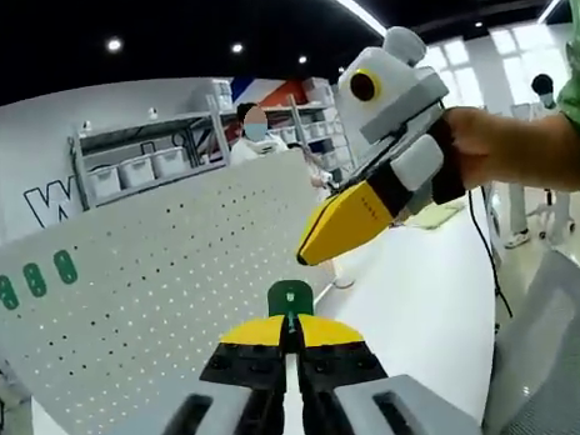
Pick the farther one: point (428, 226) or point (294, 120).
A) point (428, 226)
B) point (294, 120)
B
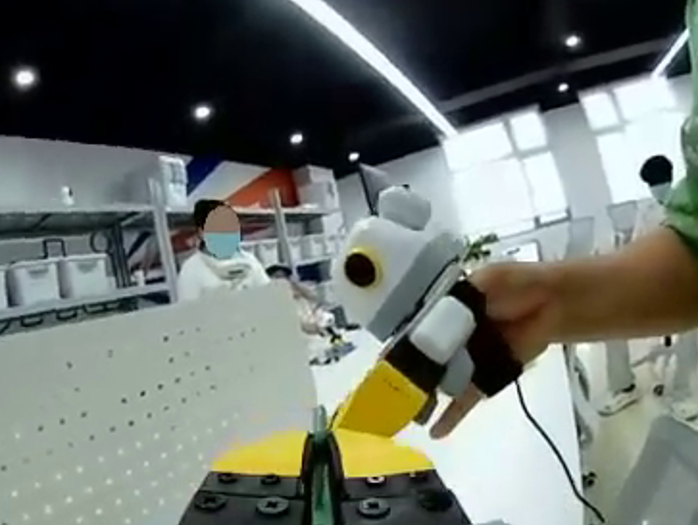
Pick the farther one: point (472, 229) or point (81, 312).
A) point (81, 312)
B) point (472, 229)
B
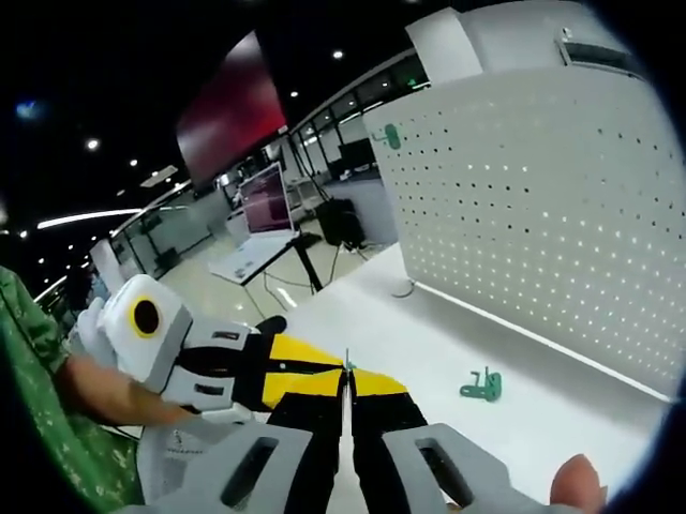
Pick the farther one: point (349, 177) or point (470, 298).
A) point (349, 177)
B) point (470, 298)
A
